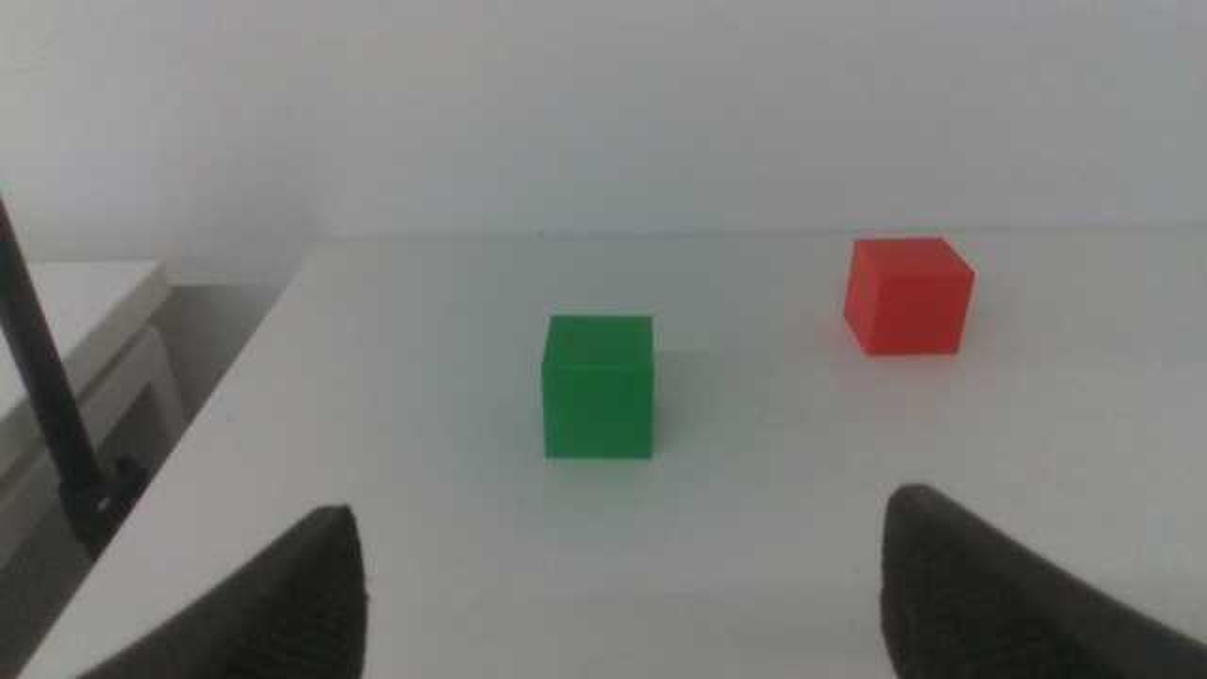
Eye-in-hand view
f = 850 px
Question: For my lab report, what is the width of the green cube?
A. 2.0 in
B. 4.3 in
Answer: A

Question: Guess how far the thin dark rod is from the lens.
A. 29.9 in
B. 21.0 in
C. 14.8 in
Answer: C

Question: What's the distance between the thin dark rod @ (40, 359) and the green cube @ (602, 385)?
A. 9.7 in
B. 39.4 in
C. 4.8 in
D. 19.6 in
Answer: A

